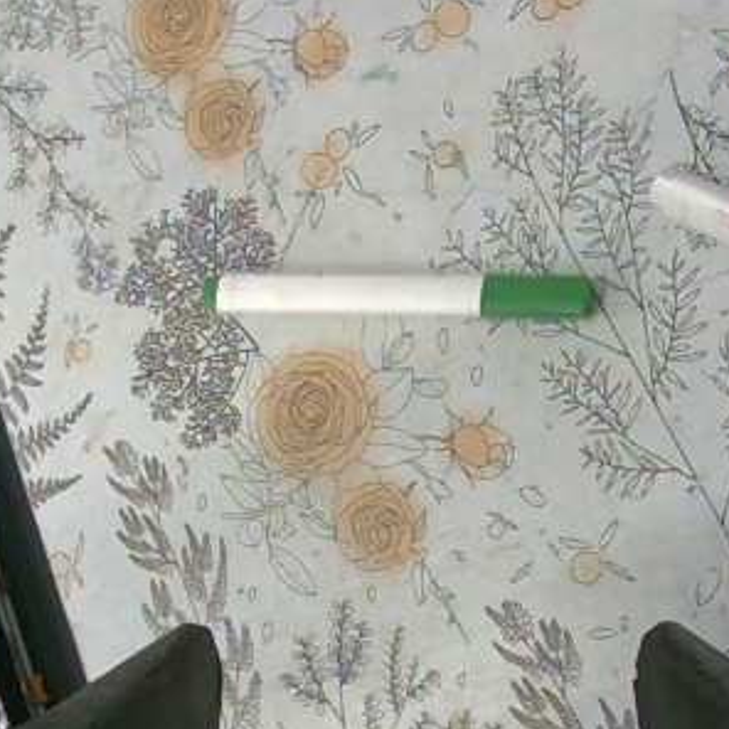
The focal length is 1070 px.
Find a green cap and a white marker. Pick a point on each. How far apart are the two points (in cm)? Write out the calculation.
Green cap: pixel (518, 296), depth ≈ 30.3 cm
White marker: pixel (700, 203), depth ≈ 28.6 cm
Difference in the image plane ≈ 5.3 cm
Depth difference = 30.3 − 28.6 = 1.7 cm
Straight-line distance = √(difference in the image plane² + depth difference²) = √(5.3² + 1.7²) = 5.6 cm
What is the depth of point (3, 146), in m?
0.380
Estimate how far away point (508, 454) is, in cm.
31.0
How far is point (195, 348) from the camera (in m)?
0.347
